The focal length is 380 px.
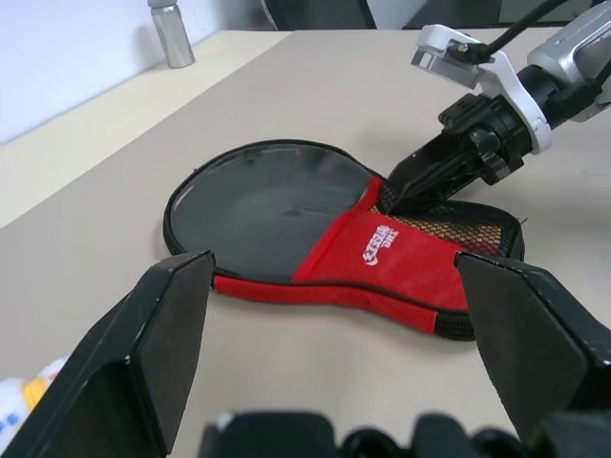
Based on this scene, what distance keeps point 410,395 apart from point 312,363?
0.06 m

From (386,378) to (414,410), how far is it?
0.02 metres

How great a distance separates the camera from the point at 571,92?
23.7 centimetres

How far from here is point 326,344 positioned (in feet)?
0.74

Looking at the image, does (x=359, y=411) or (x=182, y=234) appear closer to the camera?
(x=359, y=411)

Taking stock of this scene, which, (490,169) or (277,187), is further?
(277,187)

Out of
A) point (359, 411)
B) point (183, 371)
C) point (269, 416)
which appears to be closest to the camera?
point (269, 416)

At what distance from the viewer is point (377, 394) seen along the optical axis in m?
0.20

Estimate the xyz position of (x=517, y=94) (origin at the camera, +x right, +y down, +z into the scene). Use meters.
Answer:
(0.136, -0.088, 0.238)

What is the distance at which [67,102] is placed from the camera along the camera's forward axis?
0.60m

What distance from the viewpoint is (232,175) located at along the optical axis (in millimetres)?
355

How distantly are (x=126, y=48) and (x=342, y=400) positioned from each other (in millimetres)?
702

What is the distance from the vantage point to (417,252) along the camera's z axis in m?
0.25

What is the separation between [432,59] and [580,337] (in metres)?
0.23

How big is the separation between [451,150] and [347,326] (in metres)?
0.14

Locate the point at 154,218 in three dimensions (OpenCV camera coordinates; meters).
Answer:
(-0.138, -0.012, 0.339)

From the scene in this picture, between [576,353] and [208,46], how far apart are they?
843 mm

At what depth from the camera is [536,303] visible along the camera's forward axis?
0.07m

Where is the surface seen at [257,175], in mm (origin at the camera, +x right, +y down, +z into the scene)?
(-46, -54, 353)

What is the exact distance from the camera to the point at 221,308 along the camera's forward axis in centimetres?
25.9

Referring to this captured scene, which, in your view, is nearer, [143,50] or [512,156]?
[512,156]

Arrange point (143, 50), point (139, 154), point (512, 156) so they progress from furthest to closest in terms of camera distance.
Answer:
1. point (143, 50)
2. point (139, 154)
3. point (512, 156)

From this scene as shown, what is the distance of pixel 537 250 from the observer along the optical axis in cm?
26.3
